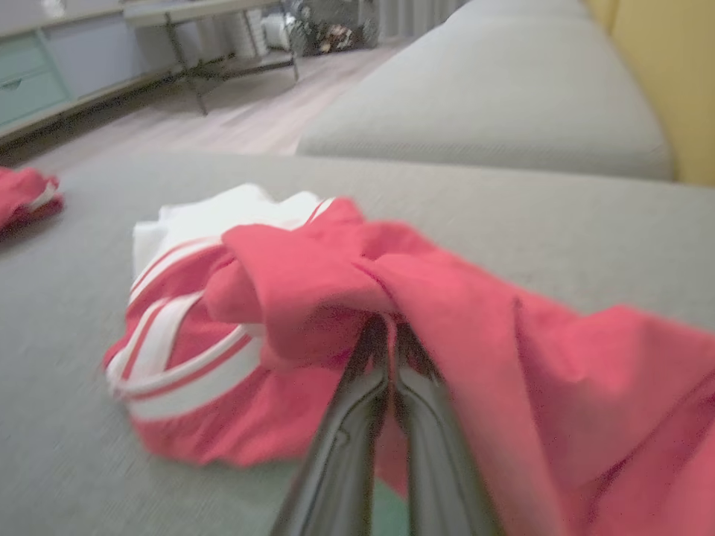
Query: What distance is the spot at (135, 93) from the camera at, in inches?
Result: approx. 107 in
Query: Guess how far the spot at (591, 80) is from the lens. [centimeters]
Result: approx. 59 cm
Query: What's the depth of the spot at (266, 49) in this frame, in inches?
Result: approx. 130 in
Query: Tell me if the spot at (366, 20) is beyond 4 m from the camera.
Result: no
